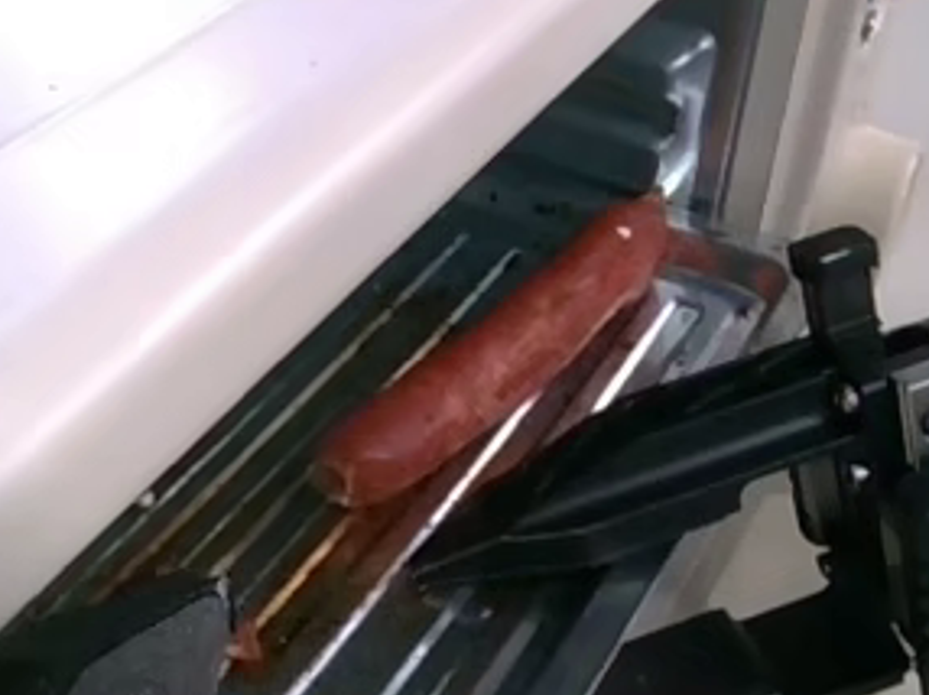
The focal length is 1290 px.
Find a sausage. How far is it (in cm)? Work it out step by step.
Pixel: (459, 394)
Opposite edges: (476, 326), (531, 394)
Span in the image = √((531 - 476)² + (394 - 326)²) = 87 px
Actual span ≈ 1.6 cm
Depth = focal length × actual span / span in the image = 1290 × 1.6 / 87 = 23.7 cm
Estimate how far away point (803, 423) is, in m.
0.198
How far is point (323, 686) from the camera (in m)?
0.192
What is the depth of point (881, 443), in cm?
19.6
